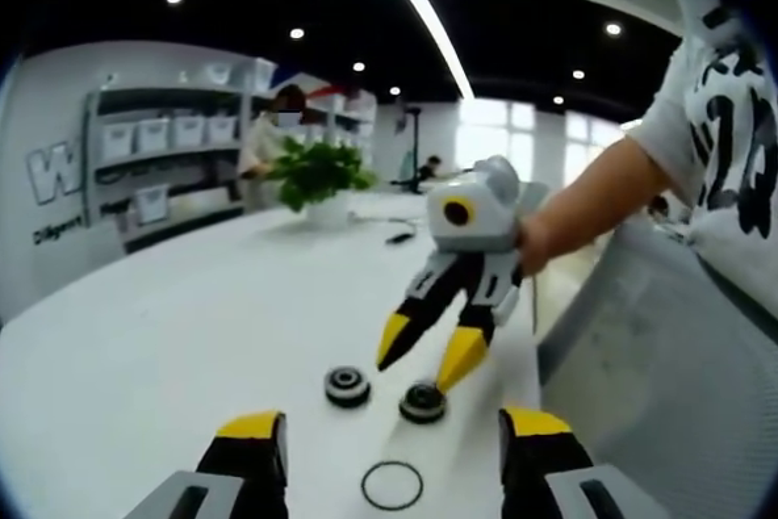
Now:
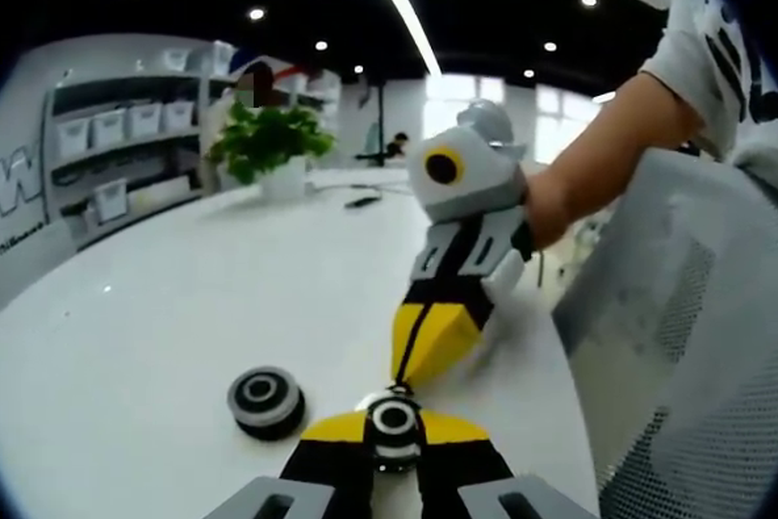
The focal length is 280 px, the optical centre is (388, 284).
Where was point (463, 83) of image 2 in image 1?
[495, 108]
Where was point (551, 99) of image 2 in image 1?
[580, 125]
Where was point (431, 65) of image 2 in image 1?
[465, 89]
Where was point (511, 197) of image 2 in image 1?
moved
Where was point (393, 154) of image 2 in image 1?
[426, 177]
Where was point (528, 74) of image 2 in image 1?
[558, 100]
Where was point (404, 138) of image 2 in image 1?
[436, 162]
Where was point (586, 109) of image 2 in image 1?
[614, 136]
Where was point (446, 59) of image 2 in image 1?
[478, 84]
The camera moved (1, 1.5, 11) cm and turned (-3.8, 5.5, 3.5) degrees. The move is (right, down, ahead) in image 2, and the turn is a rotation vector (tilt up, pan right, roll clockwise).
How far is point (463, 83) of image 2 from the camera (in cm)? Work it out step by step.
Match in image 1: (495, 108)
Lens distortion: too large to triangulate
Depth by eye ≈ 398.0 cm
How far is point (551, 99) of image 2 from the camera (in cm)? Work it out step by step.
Match in image 1: (580, 125)
Lens distortion: too large to triangulate
Depth by eye ≈ 363.5 cm
